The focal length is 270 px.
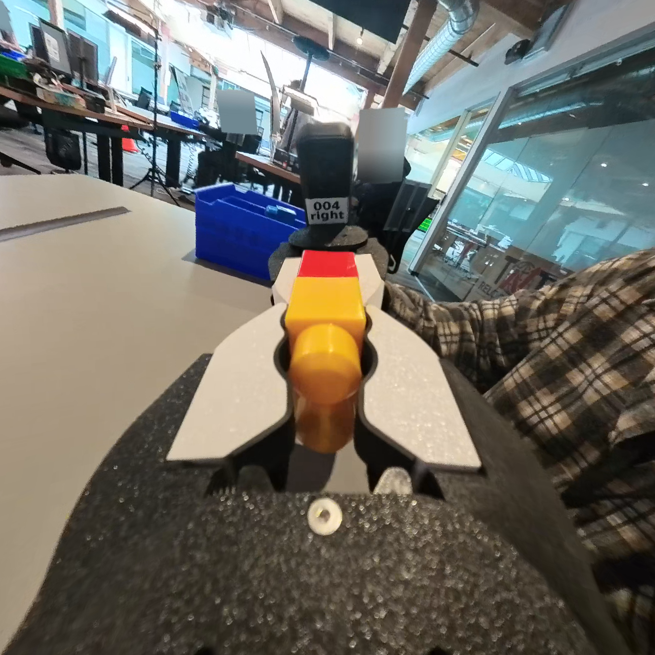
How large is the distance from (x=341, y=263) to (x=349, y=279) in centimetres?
2.0

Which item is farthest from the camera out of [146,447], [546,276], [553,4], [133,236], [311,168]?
[553,4]

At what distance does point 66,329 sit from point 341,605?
31.2 cm

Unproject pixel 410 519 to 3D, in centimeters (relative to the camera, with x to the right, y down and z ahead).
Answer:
(1.5, 3.4, 4.9)

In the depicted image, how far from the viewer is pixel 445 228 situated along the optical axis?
390.6cm

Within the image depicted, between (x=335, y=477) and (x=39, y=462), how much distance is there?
0.184 meters

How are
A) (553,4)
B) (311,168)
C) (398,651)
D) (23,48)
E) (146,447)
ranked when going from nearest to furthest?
(398,651) < (146,447) < (311,168) < (553,4) < (23,48)

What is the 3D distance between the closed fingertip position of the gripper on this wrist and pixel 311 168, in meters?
0.141

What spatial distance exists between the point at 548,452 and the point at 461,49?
667.9cm

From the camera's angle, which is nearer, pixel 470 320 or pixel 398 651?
pixel 398 651

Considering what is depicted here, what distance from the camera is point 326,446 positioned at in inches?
4.40

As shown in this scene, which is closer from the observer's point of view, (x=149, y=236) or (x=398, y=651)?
(x=398, y=651)

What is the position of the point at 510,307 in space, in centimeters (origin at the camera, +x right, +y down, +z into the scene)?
(28.6, -3.2, 43.0)

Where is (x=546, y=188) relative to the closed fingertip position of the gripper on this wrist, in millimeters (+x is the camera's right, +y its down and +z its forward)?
(1880, -1183, 2219)

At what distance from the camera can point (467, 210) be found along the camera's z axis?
3.461 m

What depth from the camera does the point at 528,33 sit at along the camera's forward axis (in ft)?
9.740

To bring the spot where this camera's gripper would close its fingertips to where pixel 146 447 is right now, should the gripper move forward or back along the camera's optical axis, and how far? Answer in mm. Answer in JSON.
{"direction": "back", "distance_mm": 80}

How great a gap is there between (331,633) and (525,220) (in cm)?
320.6

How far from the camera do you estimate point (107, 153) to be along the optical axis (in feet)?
8.234

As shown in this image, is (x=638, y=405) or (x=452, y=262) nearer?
(x=638, y=405)

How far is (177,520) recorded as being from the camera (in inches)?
1.91

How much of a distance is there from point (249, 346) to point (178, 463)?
43 millimetres

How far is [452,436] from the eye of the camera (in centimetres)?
6.8

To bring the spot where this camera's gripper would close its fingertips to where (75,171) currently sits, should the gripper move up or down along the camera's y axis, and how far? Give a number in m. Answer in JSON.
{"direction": "up", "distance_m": 1.615}

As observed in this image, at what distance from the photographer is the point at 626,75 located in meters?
1.969

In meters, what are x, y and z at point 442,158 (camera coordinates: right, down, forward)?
(1.863, -2.737, 4.459)

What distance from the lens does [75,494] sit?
0.151 metres
